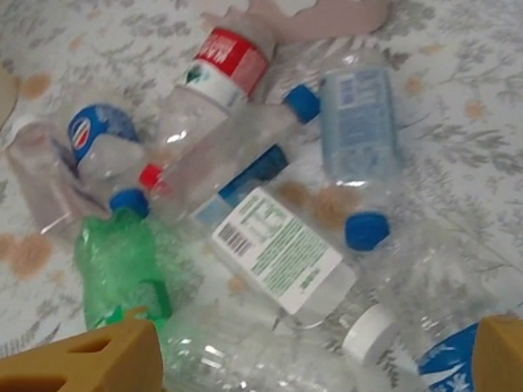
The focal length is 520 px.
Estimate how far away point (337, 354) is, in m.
0.334
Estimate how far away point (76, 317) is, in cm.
43.3
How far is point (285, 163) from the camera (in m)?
0.439
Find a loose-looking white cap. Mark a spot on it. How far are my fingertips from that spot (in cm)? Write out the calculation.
Where the fingertips would meet: pixel (317, 344), depth ≈ 9.4 cm
Loose-looking white cap: pixel (372, 334), depth ≈ 32.2 cm
Forward = object depth - fingertip depth = 32.2 - 9.4 = 22.8 cm
Right of the fingertips ≈ 3.6 cm
Down from the fingertips ≈ 7.7 cm
Distance = sqrt(forward^2 + right^2 + down^2) = sqrt(22.8^2 + 3.6^2 + 7.7^2) = 24.3 cm
